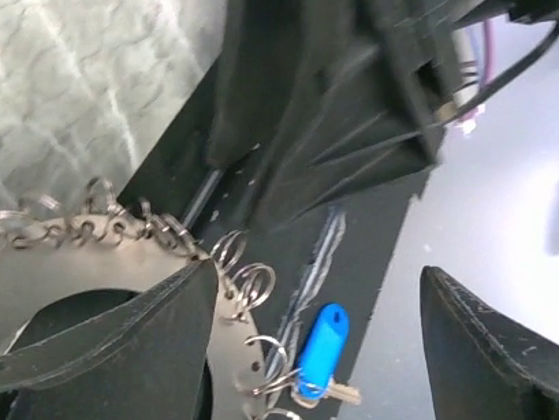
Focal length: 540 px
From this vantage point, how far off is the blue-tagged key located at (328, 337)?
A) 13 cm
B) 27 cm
B
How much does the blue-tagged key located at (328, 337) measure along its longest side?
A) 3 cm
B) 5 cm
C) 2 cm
B
